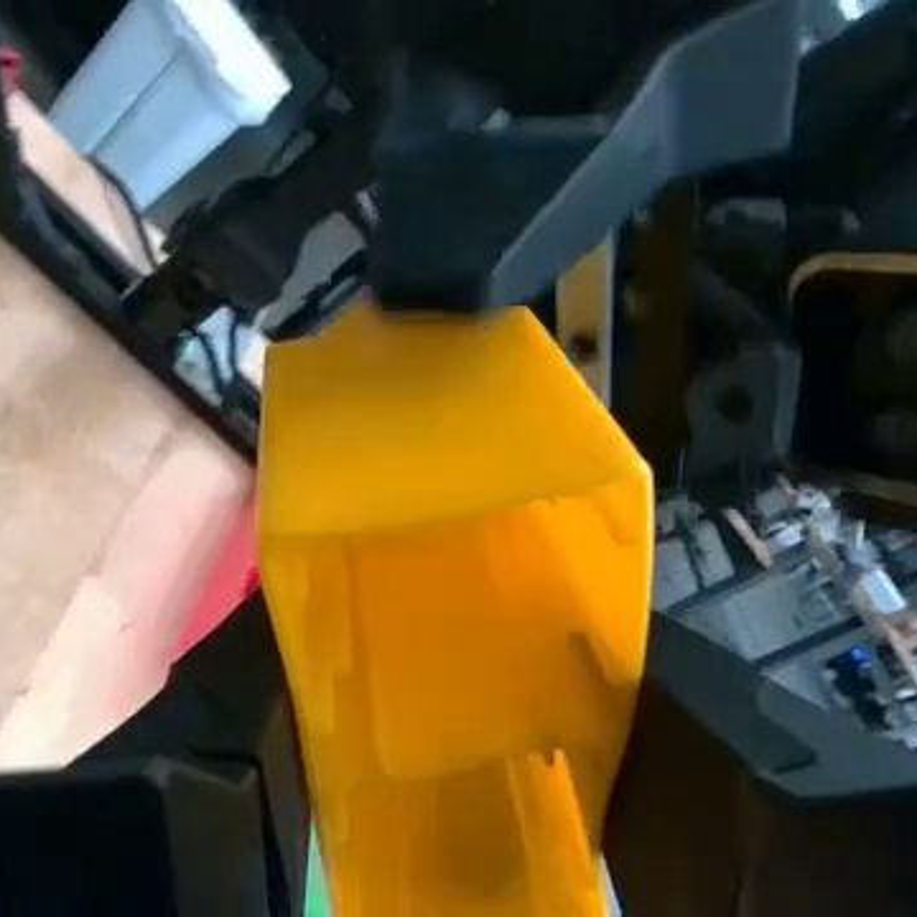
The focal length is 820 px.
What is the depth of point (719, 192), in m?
0.160
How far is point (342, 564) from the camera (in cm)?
6.9
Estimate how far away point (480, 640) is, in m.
0.071
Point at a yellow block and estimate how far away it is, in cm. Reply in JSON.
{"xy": [454, 475], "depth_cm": 7.3}
